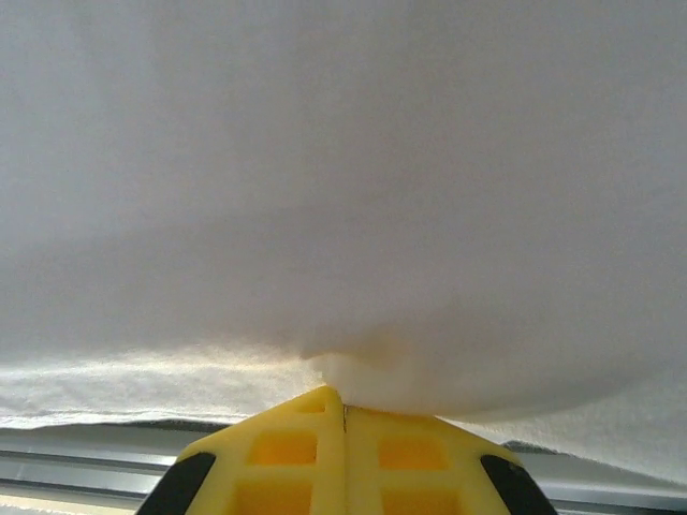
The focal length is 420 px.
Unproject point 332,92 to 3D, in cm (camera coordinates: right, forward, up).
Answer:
(-0.1, 6.8, 2.7)

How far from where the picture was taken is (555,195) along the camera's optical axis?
0.236ft

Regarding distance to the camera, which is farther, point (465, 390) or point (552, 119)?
point (465, 390)

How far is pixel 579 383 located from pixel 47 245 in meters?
0.124

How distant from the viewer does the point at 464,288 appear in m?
0.080

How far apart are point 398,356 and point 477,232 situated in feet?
0.098

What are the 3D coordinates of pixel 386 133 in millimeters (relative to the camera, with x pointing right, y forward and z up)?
(8, 71, 21)

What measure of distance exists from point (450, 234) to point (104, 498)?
0.195m

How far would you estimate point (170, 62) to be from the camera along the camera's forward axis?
2.73 inches

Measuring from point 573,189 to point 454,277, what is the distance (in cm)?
2.5

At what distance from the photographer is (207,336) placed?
11.0 centimetres

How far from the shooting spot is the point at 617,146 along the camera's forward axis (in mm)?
65

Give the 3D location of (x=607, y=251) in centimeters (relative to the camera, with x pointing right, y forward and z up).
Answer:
(4.8, 7.6, 0.1)

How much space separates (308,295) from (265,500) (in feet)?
0.138

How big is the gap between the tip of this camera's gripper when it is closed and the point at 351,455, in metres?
0.029

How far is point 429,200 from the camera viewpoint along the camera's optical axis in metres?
0.076

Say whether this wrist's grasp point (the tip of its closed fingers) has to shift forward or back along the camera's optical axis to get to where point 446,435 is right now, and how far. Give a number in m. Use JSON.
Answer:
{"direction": "back", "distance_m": 0.024}

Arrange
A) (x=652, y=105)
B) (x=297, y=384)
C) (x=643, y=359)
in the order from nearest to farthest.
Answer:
(x=652, y=105)
(x=643, y=359)
(x=297, y=384)

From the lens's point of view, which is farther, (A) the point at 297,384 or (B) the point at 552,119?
(A) the point at 297,384

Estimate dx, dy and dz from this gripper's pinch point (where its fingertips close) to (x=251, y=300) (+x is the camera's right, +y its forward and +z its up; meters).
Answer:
(-0.022, 0.005, 0.023)

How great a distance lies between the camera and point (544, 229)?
0.075 metres

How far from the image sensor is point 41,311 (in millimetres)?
118

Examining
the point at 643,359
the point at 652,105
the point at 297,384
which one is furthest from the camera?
the point at 297,384

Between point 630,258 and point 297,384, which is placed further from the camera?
point 297,384

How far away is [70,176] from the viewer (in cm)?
8.8

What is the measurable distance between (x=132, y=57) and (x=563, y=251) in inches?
3.24

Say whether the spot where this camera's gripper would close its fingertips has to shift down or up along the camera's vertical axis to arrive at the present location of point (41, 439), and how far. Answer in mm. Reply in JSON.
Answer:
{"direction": "down", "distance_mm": 40}
